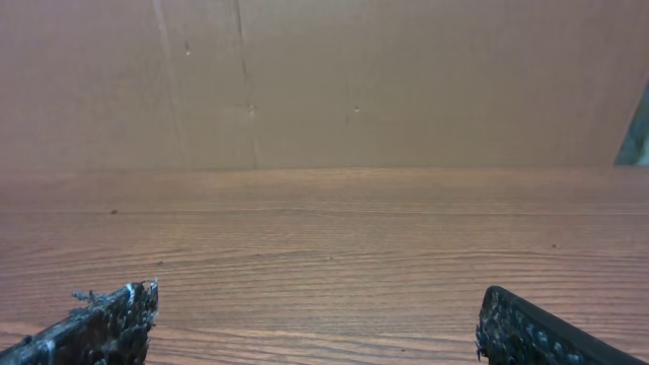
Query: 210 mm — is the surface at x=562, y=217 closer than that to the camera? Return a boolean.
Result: False
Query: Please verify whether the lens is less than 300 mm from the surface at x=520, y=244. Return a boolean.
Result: False
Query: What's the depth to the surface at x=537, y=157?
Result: 602 mm.
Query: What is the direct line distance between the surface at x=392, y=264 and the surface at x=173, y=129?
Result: 486 mm.
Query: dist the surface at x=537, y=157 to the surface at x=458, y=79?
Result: 216 mm.
